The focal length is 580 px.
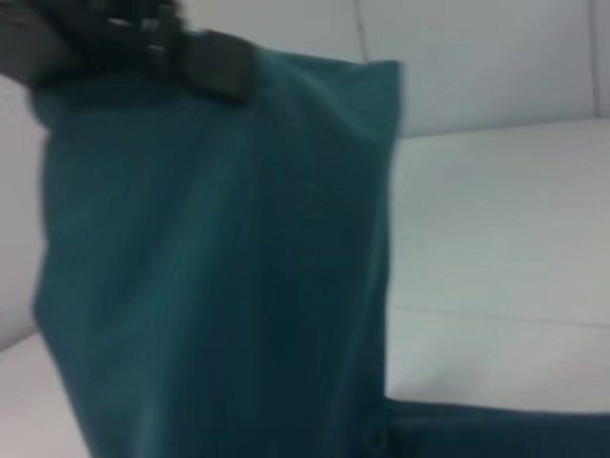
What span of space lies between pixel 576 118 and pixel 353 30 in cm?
41.7

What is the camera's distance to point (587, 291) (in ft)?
1.389

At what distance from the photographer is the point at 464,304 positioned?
45.1 centimetres

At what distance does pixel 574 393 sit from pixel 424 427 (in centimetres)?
8.5

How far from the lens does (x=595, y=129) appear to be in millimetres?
837

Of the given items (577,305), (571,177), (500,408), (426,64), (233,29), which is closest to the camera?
(500,408)

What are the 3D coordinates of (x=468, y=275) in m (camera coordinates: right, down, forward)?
(0.135, 0.038, 0.497)

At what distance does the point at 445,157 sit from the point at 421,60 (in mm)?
223

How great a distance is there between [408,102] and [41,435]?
0.836 meters

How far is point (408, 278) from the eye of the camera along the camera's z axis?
20.60 inches

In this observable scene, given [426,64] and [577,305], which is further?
[426,64]

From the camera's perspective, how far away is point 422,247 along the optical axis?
581mm

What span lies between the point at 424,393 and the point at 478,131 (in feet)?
2.419

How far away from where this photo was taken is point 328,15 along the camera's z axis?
1.007 meters

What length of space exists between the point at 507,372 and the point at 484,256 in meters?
0.185

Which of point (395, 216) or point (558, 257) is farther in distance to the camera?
point (395, 216)

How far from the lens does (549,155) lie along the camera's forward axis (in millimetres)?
775

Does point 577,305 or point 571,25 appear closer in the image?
point 577,305

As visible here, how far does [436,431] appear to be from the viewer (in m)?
0.317

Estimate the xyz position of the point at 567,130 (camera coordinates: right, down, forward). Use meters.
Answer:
(0.381, -0.149, 0.866)

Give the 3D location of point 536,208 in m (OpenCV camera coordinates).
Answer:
(0.235, -0.023, 0.606)

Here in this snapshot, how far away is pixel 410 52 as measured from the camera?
3.371 ft

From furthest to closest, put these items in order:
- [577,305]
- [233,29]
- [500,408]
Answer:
[233,29], [577,305], [500,408]
